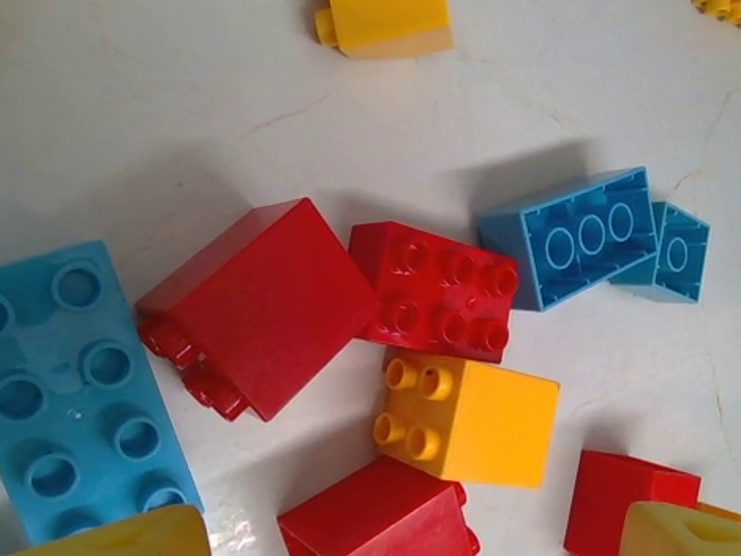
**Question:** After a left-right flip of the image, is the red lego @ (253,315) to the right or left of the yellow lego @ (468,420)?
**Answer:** right

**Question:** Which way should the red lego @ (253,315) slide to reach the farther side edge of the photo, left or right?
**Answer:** right

